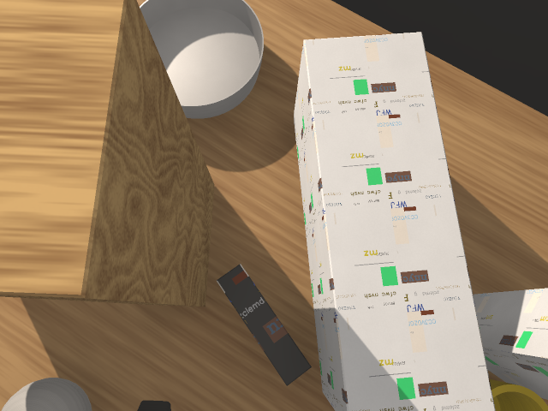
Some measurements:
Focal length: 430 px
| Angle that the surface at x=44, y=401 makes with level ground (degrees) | 43 |
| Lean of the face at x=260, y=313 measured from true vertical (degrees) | 90 |
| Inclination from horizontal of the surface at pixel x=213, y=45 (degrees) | 0 |
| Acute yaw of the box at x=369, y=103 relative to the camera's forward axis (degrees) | 8 |
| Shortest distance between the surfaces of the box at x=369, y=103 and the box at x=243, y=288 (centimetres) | 0.8 |
